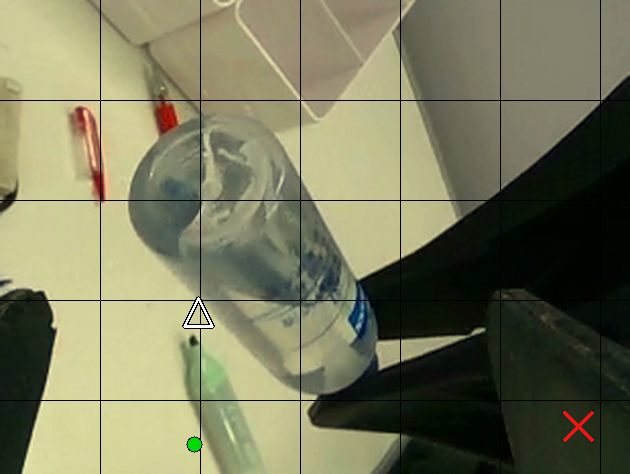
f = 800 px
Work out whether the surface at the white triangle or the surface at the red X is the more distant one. The surface at the white triangle is deeper.
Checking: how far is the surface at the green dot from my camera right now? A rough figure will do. Roughly 44 cm.
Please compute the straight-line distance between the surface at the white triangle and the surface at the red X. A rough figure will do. Close to 37 cm.
